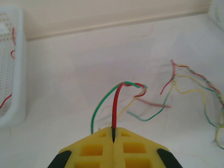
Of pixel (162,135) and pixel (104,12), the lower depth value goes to pixel (162,135).
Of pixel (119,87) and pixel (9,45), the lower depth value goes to pixel (119,87).
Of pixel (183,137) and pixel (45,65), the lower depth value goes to pixel (183,137).
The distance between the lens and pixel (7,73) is 38.5 cm.
